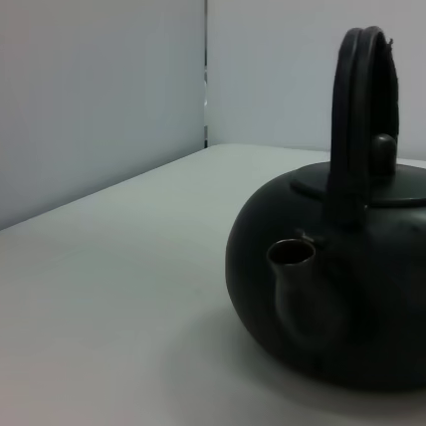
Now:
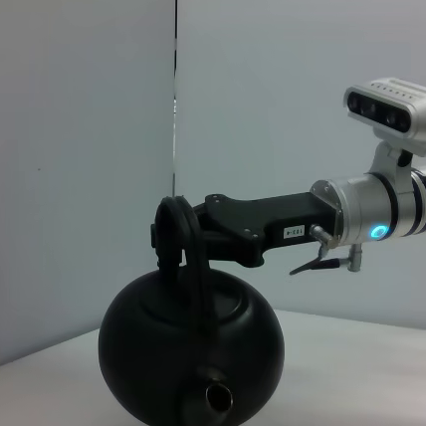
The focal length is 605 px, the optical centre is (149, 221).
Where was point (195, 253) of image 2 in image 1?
moved
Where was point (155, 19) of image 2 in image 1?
out of view
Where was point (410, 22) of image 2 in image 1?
out of view
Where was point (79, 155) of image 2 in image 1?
out of view
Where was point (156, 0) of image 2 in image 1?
out of view
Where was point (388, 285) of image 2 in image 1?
out of view
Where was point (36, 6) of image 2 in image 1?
out of view
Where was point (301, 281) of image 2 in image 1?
hidden
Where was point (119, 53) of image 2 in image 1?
out of view
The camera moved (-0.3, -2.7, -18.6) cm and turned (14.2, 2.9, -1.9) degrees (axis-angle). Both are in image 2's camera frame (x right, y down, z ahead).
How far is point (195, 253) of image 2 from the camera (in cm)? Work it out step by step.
Match in image 1: it moved, so can't triangulate
Depth by eye: about 37.5 cm
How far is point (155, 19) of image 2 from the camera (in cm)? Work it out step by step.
Match in image 1: out of view, so can't triangulate
Depth by eye: about 90.8 cm
